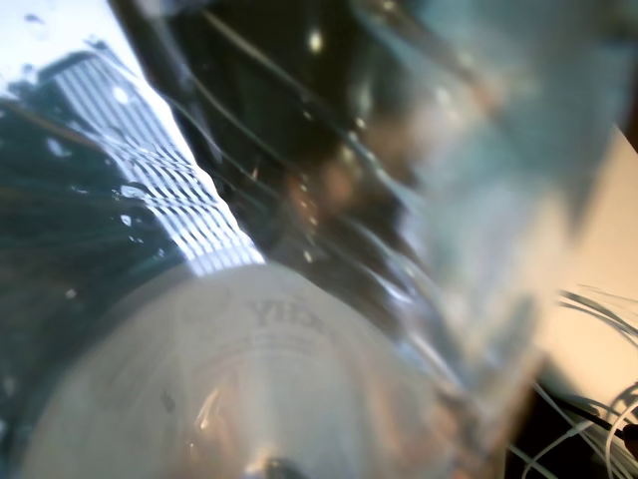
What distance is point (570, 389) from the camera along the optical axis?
0.926ft

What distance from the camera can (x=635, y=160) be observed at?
7.15 inches

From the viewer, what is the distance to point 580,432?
283 millimetres

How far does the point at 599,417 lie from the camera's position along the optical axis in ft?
0.89

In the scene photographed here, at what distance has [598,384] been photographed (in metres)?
0.27

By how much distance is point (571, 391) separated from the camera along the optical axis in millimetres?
282

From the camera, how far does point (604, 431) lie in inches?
10.73
